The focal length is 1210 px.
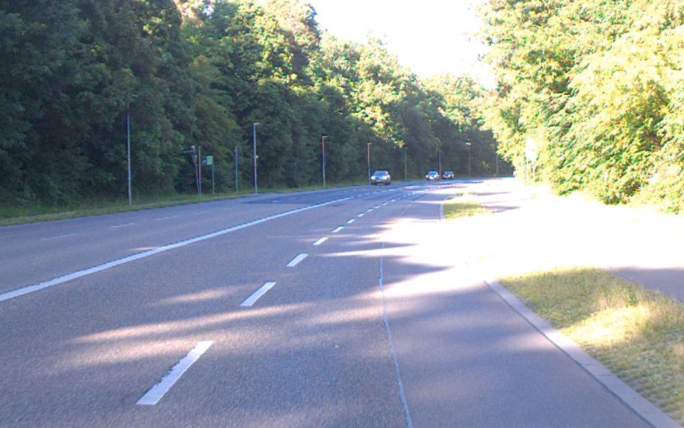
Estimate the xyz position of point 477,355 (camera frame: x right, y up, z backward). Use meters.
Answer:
(1.15, -1.14, -10.25)

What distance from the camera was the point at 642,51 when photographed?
42.4m

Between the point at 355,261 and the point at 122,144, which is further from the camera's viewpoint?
the point at 122,144

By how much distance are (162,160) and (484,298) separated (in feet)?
182

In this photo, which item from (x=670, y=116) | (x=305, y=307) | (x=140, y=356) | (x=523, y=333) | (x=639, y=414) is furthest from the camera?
(x=670, y=116)

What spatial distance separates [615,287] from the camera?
51.2ft

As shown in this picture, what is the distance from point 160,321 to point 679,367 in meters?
5.35

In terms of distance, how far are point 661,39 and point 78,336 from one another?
33642 mm

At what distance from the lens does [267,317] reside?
12.9 metres

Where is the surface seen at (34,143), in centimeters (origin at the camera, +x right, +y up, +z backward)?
(-1325, 291, -5213)

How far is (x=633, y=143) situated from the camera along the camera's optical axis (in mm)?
43380

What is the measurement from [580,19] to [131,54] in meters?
20.8

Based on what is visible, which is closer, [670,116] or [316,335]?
[316,335]

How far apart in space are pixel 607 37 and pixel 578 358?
40.7 meters

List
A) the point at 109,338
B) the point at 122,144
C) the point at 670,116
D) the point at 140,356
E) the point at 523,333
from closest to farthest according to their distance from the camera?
the point at 140,356 < the point at 109,338 < the point at 523,333 < the point at 670,116 < the point at 122,144

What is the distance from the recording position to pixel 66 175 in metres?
57.6

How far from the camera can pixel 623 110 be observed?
148 ft

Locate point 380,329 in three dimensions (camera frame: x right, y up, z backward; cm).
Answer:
(38, -108, -1193)

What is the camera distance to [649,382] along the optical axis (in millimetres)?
9066

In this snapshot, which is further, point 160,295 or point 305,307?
point 160,295

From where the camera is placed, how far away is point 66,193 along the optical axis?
57528 millimetres

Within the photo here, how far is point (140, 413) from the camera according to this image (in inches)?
304

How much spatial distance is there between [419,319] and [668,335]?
266cm
